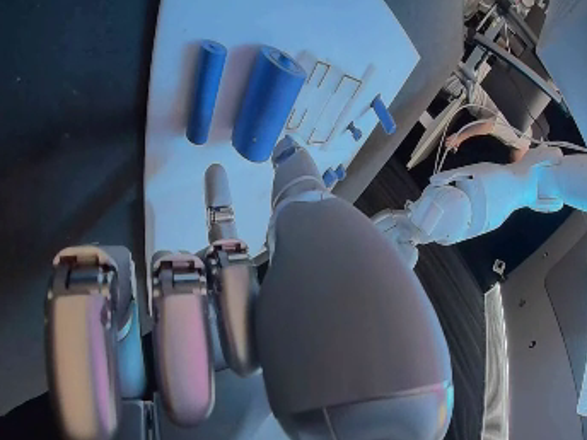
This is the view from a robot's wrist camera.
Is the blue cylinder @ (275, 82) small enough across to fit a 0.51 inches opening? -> No
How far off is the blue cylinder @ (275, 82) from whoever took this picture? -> 4.7 inches
